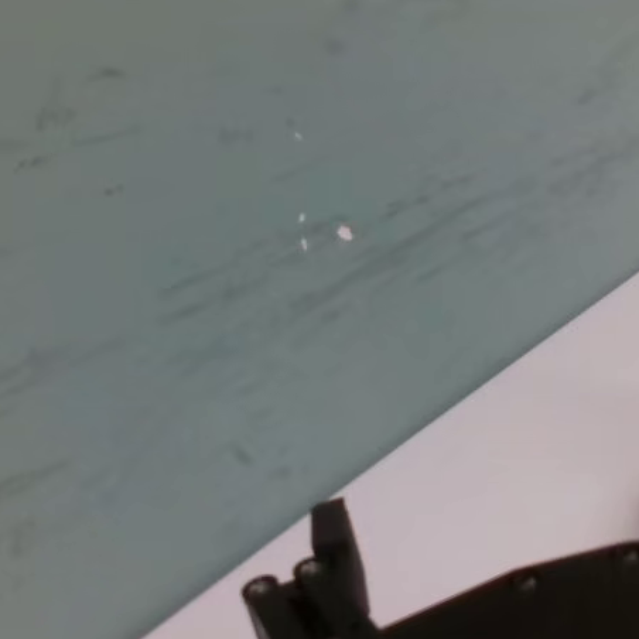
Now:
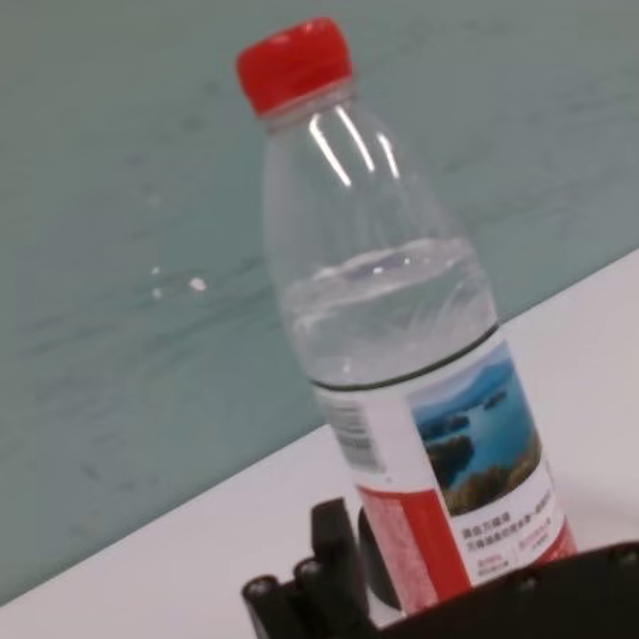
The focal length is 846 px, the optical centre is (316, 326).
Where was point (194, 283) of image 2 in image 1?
[341, 232]
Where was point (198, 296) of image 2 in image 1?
[345, 247]
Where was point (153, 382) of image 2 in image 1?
[303, 349]
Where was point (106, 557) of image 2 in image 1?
[272, 557]
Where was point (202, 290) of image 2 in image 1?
[350, 240]
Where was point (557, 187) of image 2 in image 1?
out of view
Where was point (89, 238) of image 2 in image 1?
[232, 179]
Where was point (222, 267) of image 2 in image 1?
[368, 214]
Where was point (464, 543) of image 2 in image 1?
out of view
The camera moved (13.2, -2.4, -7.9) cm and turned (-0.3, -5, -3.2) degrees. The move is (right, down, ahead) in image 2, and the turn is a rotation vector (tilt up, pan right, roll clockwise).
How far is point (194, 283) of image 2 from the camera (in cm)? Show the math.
Same point in image 1: (341, 232)
Lens distortion: small
Corrected for the turn = (341, 232) rotated by (0.3, 5, 3.2) degrees = (421, 230)
Disparity in x = 421 - 194 = 227 px
Pixels from centre = 421 - 316 = 105 px
Depth = (focal length * move right - pixels from centre * move ahead) / disparity = (846 * 13.2 - 105 * (-7.9)) / 227 = (11167.2 - (-829.5)) / 227 = 11996.7 / 227 = 52.8 cm
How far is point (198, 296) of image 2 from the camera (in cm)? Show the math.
Same point in image 1: (345, 247)
Lens distortion: small
Corrected for the turn = (345, 247) rotated by (0.3, 5, 3.2) degrees = (424, 246)
Disparity in x = 424 - 198 = 226 px
Pixels from centre = 424 - 316 = 108 px
Depth = (focal length * move right - pixels from centre * move ahead) / disparity = (846 * 13.2 - 108 * (-7.9)) / 226 = (11167.2 - (-853.2)) / 226 = 12020.4 / 226 = 53.2 cm
